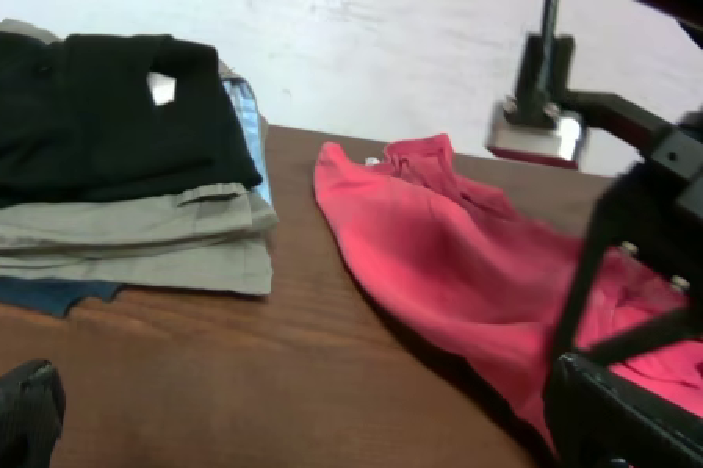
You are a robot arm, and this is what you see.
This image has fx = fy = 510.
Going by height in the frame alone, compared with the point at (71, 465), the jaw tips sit higher.
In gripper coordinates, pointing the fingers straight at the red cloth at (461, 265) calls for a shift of 11 cm right and 12 cm down.
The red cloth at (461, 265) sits 29 cm from the gripper's fingertips.
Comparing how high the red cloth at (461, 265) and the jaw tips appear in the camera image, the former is higher.
